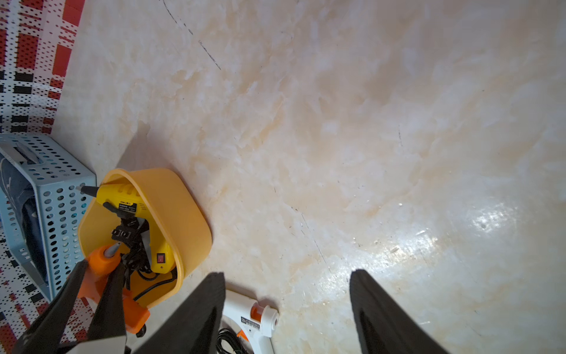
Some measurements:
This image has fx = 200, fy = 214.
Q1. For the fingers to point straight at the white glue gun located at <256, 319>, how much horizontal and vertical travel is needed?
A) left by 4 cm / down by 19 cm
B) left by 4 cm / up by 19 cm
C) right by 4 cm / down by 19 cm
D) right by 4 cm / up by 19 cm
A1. A)

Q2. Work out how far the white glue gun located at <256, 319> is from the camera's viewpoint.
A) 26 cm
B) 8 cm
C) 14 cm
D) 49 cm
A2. A)

